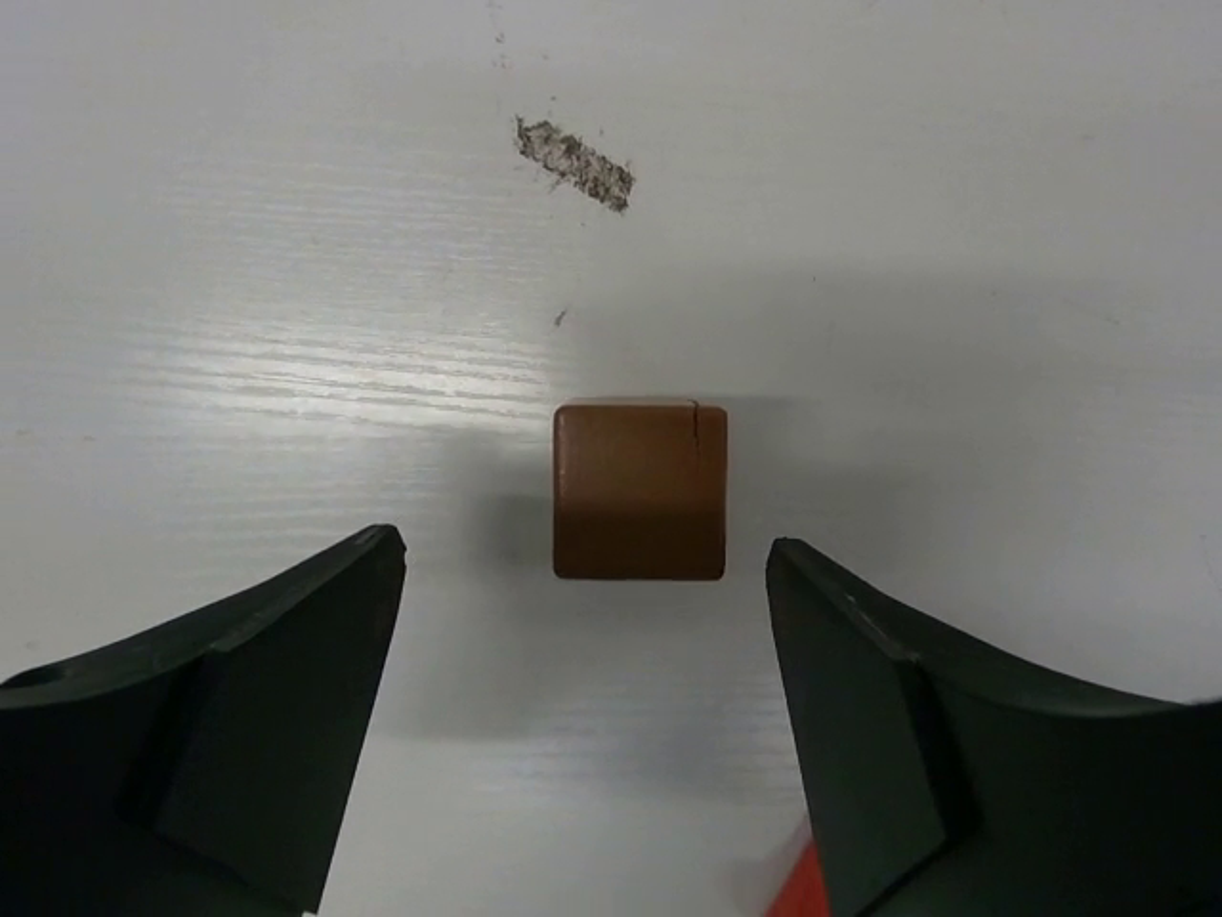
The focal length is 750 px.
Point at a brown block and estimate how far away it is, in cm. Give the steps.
Location: (640, 490)
Endpoints: (639, 404), (639, 579)
Apparent size = 579 − 404 = 175 px
Real size ≈ 2.9 cm
Distance from the camera = focal length × real size ÷ apparent size = 750 × 2.9 ÷ 175 = 12.4 cm
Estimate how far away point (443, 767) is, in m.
0.191
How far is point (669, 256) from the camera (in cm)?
17.9
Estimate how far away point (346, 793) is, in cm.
12.4
